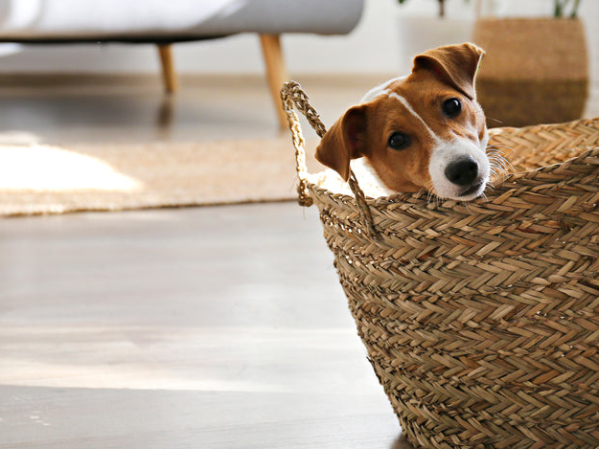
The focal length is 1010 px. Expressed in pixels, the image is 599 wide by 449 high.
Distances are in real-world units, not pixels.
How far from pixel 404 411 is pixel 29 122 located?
223 centimetres

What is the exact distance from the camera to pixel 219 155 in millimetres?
2557

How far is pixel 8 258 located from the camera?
1743 mm

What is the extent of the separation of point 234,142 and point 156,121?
1.55 feet

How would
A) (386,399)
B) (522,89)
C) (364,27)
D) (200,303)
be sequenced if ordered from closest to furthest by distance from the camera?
(386,399) < (200,303) < (522,89) < (364,27)

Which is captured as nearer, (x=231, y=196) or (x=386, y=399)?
(x=386, y=399)

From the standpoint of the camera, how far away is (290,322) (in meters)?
1.45

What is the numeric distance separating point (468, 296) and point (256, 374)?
42 centimetres

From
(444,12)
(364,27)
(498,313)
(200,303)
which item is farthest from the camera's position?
(364,27)

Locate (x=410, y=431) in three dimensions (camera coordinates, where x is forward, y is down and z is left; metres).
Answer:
(1.05, 0.21, -0.11)

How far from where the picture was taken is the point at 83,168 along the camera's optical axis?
2.37 metres

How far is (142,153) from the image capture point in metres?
2.54

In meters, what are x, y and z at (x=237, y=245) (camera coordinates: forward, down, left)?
(1.84, 0.04, 0.11)

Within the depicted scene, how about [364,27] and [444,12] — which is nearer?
[444,12]

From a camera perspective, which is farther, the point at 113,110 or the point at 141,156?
the point at 113,110

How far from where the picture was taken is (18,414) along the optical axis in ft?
3.78

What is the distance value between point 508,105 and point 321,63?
134 centimetres

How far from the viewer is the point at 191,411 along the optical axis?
1.16 m

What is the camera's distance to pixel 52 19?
2579 mm

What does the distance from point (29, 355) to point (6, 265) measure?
0.42 metres

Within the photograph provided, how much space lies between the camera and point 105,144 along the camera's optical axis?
2665 mm

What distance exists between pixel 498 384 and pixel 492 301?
3.4 inches

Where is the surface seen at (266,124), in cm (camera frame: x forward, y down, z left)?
(307, -30, 10)
